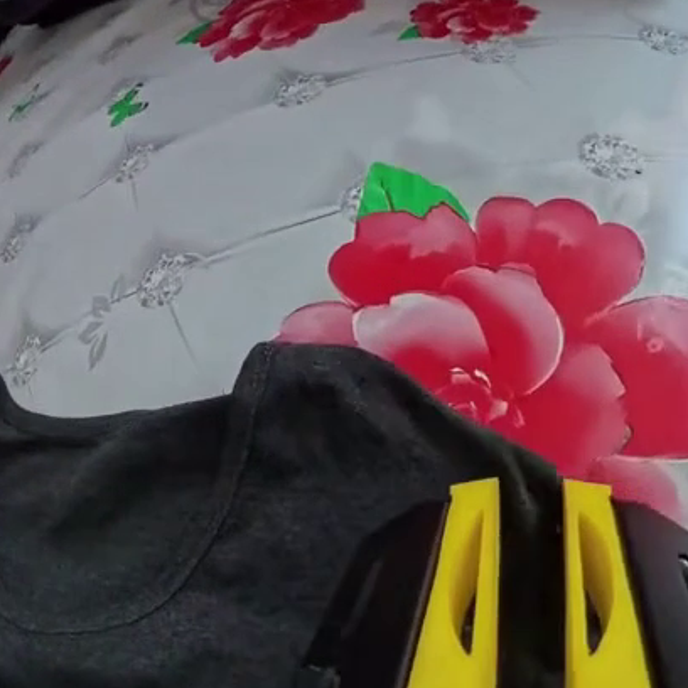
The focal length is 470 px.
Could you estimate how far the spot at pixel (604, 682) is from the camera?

The depth is 4.9 centimeters.

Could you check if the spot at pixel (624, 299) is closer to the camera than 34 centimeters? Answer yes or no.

yes

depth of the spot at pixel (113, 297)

29.2 centimeters or so.

